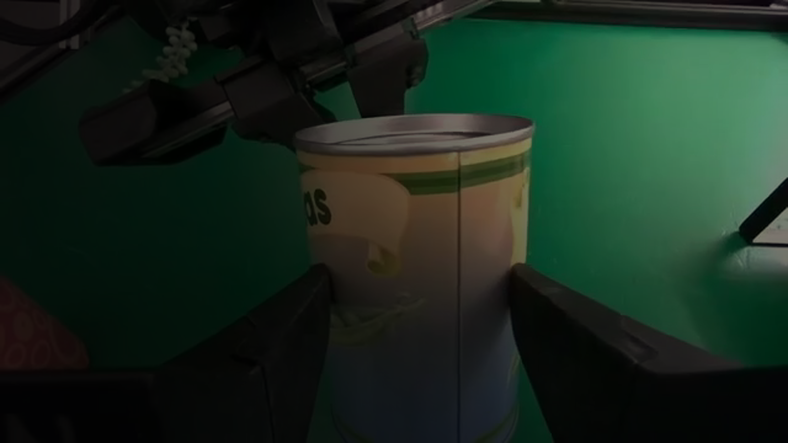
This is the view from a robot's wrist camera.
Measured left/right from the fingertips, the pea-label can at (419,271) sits 0.4 cm left.
